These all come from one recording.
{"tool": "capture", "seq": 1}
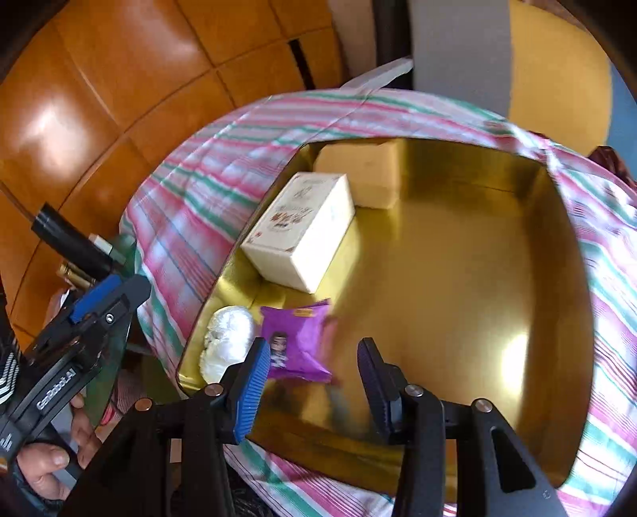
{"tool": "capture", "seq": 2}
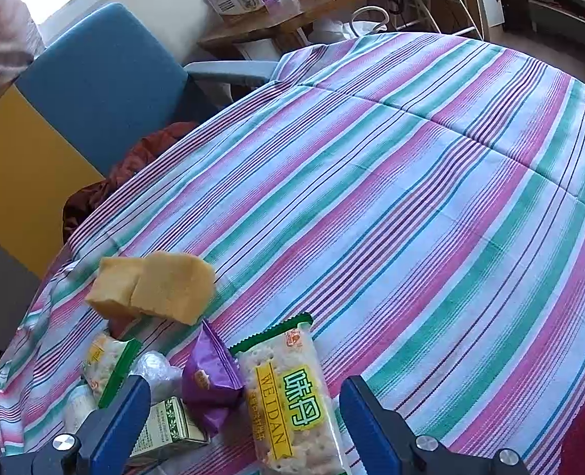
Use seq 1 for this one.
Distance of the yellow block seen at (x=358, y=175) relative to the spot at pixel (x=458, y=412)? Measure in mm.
199 mm

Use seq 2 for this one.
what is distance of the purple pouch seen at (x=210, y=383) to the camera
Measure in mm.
155 mm

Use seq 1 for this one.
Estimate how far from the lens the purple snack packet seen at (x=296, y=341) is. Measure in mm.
151 mm

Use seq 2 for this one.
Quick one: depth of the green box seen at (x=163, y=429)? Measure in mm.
155 mm

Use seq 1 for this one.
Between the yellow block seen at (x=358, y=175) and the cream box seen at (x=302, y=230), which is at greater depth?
The yellow block

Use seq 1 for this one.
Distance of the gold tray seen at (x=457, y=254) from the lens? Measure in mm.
186 mm

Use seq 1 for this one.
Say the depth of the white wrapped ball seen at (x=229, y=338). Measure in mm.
165 mm

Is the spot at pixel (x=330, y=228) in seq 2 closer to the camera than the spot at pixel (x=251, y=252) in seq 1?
No

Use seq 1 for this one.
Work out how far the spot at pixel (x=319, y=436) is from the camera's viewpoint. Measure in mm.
149 mm

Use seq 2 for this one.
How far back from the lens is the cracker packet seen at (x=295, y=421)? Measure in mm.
145 mm

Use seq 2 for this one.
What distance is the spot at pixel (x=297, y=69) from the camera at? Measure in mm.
477 mm

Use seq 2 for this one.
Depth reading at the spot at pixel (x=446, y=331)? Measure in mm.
164 mm

